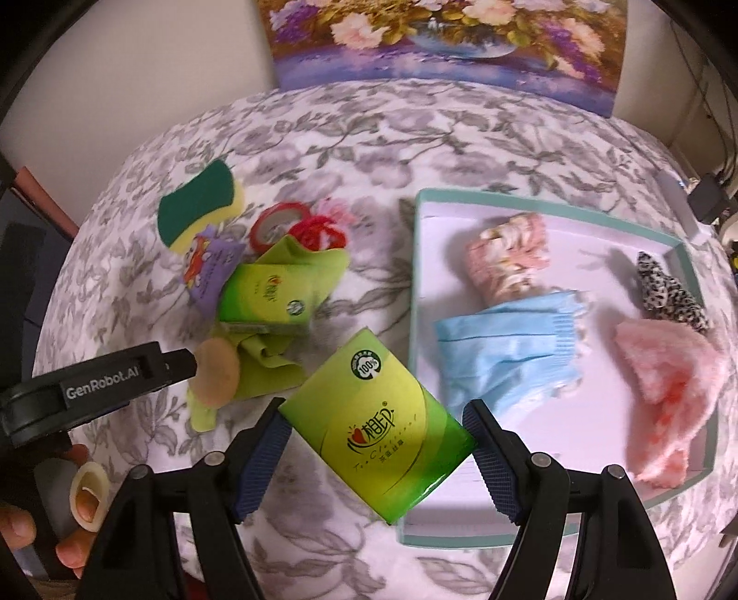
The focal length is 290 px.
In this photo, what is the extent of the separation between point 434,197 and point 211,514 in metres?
0.223

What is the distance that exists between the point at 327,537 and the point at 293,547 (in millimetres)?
28

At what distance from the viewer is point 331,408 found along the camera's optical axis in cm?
9.6

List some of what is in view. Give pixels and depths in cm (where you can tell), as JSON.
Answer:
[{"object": "lime cloth", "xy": [329, 265], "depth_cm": 20.7}, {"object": "teal-rimmed tray", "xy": [443, 269], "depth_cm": 20.2}, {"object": "flower painting", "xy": [443, 40]}, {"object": "pink fluffy cloth", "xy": [666, 369]}, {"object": "blue face mask", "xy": [508, 346], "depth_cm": 13.2}, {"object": "green tissue pack", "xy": [377, 424], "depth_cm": 9.3}]

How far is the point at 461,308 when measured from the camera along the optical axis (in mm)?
188

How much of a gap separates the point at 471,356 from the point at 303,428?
0.091 m

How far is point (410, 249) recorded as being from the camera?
21.6cm

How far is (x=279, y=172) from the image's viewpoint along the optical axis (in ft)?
0.935

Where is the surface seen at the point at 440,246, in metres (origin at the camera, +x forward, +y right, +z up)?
(0.210, 0.054, 0.041)

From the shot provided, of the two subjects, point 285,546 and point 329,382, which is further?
point 285,546

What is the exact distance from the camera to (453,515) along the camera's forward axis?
0.132 m

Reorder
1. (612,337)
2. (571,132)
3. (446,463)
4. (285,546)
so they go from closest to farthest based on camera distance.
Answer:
(446,463)
(285,546)
(612,337)
(571,132)

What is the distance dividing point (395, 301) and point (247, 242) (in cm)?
15.1

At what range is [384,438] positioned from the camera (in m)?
0.091

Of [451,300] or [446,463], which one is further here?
[451,300]

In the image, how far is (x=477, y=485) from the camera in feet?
0.454

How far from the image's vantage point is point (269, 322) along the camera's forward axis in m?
0.173

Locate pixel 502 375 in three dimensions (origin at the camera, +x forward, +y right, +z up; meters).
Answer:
(0.133, 0.070, -0.038)
